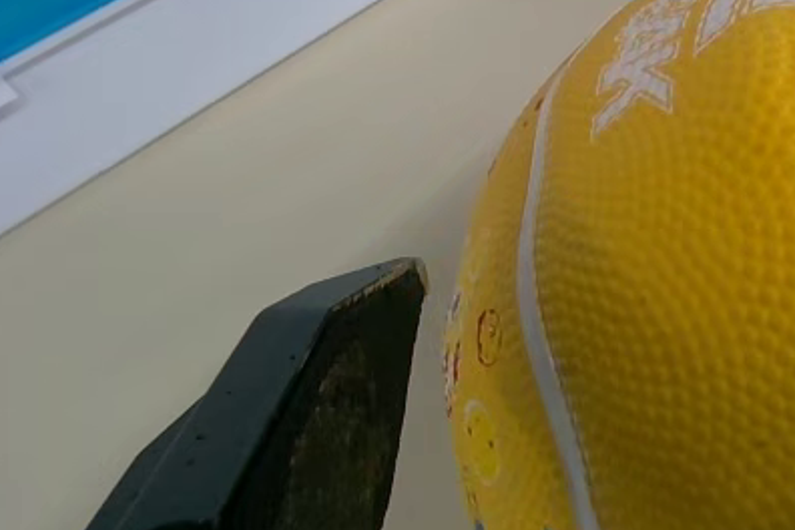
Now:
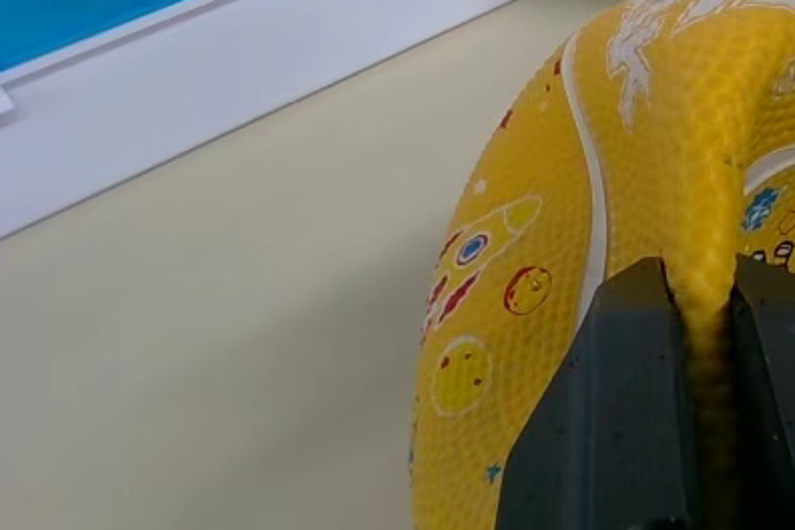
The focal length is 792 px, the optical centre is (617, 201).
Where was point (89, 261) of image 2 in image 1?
[111, 239]
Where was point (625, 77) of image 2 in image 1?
moved
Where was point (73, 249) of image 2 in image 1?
[92, 229]
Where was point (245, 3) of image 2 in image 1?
out of view
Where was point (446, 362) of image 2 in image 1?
moved
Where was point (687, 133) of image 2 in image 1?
moved
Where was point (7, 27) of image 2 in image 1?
out of view
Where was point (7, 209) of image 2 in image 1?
[21, 198]
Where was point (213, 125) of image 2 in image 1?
[207, 93]
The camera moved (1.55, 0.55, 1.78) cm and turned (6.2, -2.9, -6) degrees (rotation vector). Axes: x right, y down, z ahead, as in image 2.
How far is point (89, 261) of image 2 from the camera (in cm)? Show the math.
In image 1: (111, 239)
Lens distortion: too large to triangulate
Depth by eye ≈ 29.8 cm
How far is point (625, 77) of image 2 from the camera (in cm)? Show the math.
In image 1: it moved, so can't triangulate
Depth by eye ≈ 11.4 cm
